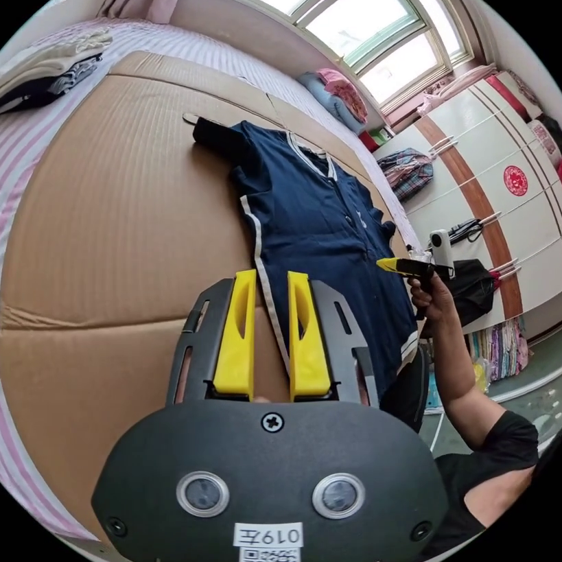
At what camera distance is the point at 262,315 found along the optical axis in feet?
0.97

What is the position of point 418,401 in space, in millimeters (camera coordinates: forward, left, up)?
(723, -705, -609)

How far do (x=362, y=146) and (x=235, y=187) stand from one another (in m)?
2.41

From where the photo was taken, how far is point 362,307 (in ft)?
1.58

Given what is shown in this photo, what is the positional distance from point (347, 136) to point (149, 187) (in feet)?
6.83

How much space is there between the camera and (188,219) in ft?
0.86

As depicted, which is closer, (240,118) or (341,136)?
(240,118)

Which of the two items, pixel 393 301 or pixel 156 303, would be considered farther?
pixel 393 301

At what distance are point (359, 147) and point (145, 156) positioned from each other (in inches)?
87.04

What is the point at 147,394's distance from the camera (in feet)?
0.53

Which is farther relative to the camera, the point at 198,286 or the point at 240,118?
the point at 240,118

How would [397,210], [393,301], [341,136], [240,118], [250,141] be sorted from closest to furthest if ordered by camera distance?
[250,141] → [240,118] → [393,301] → [341,136] → [397,210]

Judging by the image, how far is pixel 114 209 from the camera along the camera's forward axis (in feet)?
0.62

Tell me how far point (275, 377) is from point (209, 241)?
0.23 metres

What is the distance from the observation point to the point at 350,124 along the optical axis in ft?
6.08

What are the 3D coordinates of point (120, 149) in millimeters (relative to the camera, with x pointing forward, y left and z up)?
(205, 266, 220)

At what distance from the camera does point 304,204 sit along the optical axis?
472 mm

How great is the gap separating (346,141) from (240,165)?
1632 mm

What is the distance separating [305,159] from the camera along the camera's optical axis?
58.4 centimetres

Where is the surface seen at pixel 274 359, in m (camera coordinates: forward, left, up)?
(0.285, 0.009, -0.122)

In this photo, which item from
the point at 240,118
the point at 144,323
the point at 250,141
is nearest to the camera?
the point at 144,323

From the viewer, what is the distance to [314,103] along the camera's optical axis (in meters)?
1.40

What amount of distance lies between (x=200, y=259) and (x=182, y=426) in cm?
24.0
